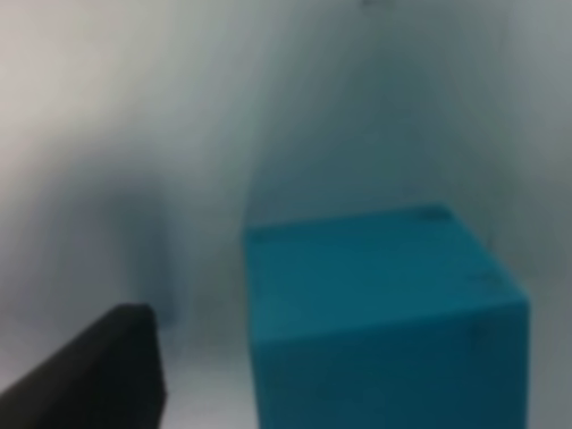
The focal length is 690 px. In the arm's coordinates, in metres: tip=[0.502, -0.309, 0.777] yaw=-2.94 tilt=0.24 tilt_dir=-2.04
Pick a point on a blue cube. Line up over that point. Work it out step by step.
Blue cube: pixel (389, 324)
Where the gripper would land: (379, 329)
Error right in the image: about -0.003 m
Error up in the image: about 0.012 m
Image right, in the arm's axes = (cos(yaw), sin(yaw)) = (cos(-2.94), sin(-2.94)) = (-0.980, -0.200)
Image up, in the arm's axes = (-sin(yaw), cos(yaw)) = (0.200, -0.980)
Move = error right * image right + error up * image up = -0.003 * (-0.980, -0.200) + 0.012 * (0.200, -0.980) = (0.005, -0.011) m
New position = tip + move = (0.502, -0.309) + (0.005, -0.011) = (0.507, -0.320) m
Distance to move = sqrt(0.005^2 + (-0.011)^2) = 0.012 m
Lined up before moving (within 0.02 m)? 0.012 < 0.02, so yes
